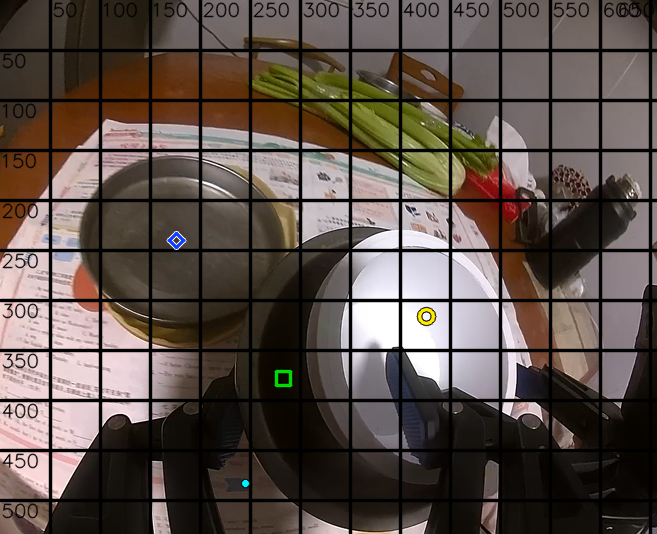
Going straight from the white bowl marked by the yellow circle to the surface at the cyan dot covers 14.8cm.
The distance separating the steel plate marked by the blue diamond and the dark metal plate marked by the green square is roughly 12.7cm.
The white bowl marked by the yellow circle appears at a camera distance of 15.0cm.
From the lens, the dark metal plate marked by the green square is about 9.2cm away.
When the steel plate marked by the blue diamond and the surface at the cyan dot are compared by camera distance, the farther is the steel plate marked by the blue diamond.
